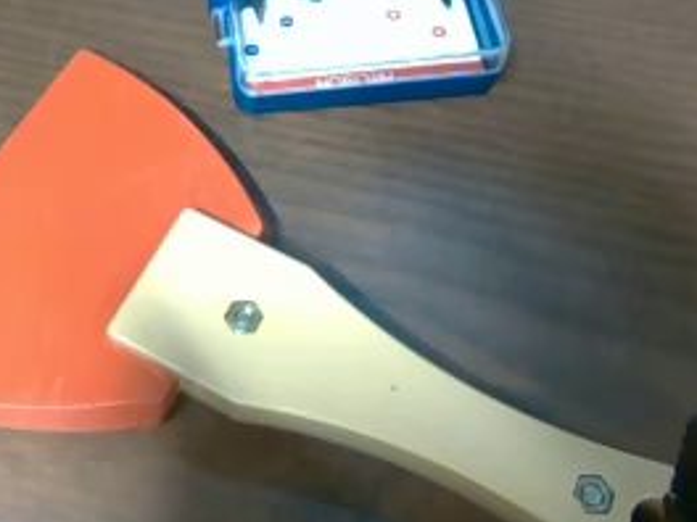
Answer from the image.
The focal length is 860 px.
Report the depth value at the spot at (215, 322). -> 18 cm
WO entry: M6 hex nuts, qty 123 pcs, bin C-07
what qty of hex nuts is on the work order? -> 123 pcs
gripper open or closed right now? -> Can't tell, only a bit of something dark shows at the lower right edge.
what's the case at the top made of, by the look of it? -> It looks like plastic, part of it clear.
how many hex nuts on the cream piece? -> Two.
How far off is the spot at pixel (370, 351) from whoever took this picture? -> 18 cm
I want to know how far the spot at pixel (320, 101) is from the camera. -> 22 cm
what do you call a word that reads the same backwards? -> It's called a palindrome.
Can you tell me whether the spot at pixel (566, 175) or the spot at pixel (162, 312) is closer to the camera? -> The spot at pixel (162, 312)
